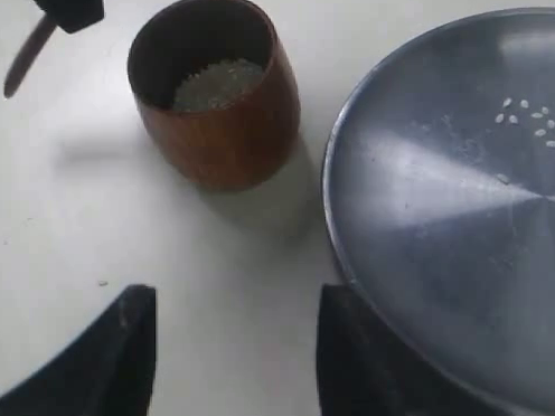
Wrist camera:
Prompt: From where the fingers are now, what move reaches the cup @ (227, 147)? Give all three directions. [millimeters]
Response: left 4, up 2, forward 123

